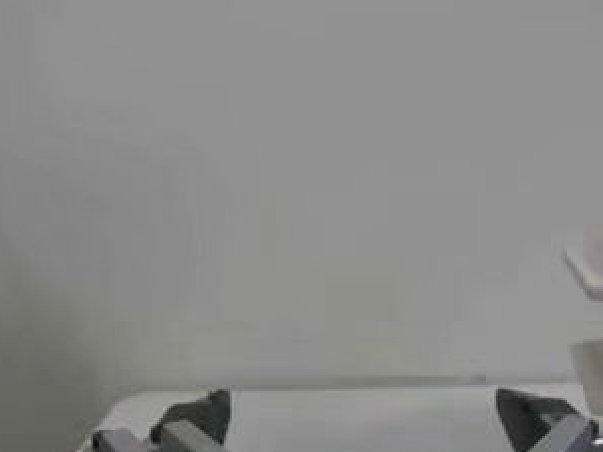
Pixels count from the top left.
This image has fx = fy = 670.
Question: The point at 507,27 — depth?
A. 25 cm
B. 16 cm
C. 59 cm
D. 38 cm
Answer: C. 59 cm

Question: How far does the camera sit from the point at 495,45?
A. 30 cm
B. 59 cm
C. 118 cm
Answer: B. 59 cm

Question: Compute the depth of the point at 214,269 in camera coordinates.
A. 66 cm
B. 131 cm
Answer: A. 66 cm

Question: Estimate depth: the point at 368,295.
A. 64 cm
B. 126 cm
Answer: A. 64 cm

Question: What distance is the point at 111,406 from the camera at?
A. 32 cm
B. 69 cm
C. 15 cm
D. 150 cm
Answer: B. 69 cm

